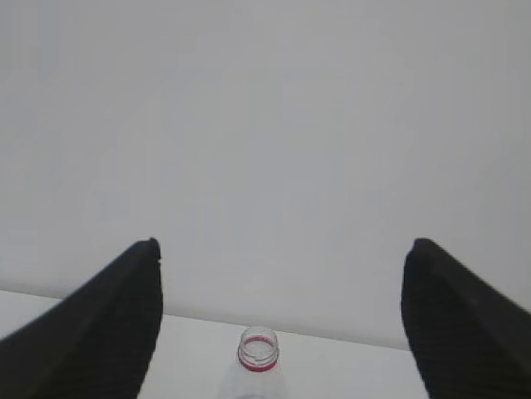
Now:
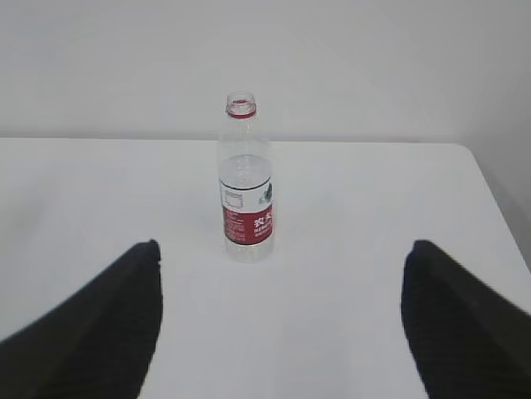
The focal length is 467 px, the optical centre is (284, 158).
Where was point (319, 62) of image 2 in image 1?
[354, 250]
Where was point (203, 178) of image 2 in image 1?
[196, 383]
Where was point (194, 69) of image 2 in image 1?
[206, 240]
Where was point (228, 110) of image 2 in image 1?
[241, 357]
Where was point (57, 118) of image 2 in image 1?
[39, 274]
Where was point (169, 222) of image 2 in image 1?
out of view
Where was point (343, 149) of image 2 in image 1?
[374, 357]
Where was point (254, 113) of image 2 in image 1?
[274, 365]
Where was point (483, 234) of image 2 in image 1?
out of view
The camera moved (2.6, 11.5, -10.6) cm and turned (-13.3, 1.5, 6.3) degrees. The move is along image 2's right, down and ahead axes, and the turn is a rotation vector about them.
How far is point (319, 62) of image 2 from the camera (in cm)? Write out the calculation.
Match in image 1: (354, 250)
Lens distortion: small
Without the rotation = (354, 250) rotated by (13.3, -1.5, -6.3) degrees = (344, 133)
Disparity in y = 133 − 62 = 71 px
Pixels from centre = 133 − 158 = -25 px
Depth = (focal length × move down − pixels from centre × move ahead) ÷ disparity = (467 × 11.5 − (-25) × (-10.6)) ÷ 71 = (5370.5 − 265) ÷ 71 = 5105.5 ÷ 71 = 71.9 cm
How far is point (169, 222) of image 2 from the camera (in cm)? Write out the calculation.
Match in image 1: out of view, so can't triangulate
Estimated depth ≈ 65.3 cm
